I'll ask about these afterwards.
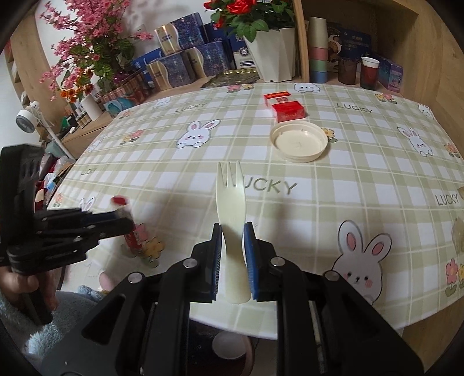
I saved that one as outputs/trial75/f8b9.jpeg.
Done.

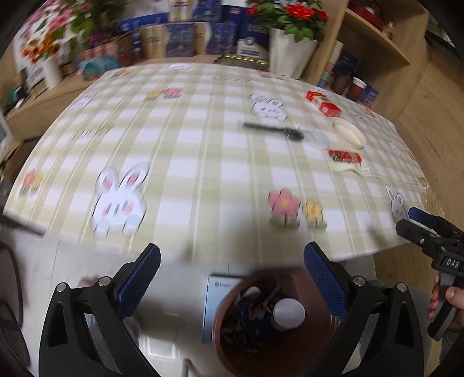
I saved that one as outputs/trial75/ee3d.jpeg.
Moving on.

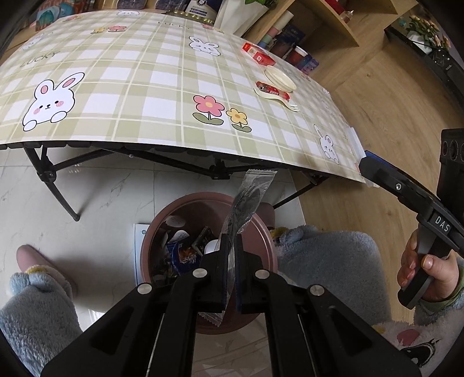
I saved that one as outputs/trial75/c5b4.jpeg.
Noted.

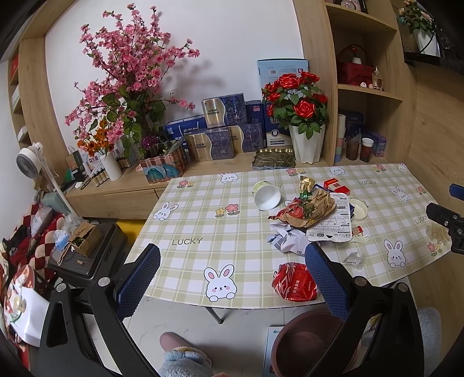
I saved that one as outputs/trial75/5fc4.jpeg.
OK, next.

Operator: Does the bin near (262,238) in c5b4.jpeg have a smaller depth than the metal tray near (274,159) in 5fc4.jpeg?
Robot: Yes.
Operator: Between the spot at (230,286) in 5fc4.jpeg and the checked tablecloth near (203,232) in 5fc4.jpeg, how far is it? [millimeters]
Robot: 195 millimetres.
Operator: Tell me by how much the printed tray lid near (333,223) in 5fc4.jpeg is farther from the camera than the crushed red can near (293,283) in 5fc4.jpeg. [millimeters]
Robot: 49 millimetres.
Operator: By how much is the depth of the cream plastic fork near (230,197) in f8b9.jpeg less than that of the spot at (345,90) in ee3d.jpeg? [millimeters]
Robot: 433 millimetres.
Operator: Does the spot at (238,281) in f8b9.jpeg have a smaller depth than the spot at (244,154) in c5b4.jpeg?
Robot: Yes.
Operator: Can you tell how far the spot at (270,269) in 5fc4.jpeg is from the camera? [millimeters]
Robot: 384 millimetres.
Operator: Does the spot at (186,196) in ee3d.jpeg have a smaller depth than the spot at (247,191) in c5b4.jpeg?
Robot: No.
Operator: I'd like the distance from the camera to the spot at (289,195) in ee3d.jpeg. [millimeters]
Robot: 216 millimetres.
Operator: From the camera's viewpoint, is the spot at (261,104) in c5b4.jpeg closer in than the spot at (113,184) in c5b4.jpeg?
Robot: Yes.
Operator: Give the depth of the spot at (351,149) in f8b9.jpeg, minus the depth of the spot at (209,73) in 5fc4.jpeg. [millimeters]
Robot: -624 millimetres.
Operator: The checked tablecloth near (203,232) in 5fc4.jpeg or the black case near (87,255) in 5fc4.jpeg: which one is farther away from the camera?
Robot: The black case.
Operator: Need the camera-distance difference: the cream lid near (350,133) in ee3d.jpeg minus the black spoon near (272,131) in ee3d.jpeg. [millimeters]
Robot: 59 millimetres.
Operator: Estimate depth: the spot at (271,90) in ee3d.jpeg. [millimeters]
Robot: 383 millimetres.
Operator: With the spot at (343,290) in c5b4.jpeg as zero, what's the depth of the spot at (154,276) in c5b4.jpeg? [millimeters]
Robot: 85 millimetres.
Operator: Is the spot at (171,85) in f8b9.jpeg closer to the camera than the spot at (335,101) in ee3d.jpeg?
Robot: No.
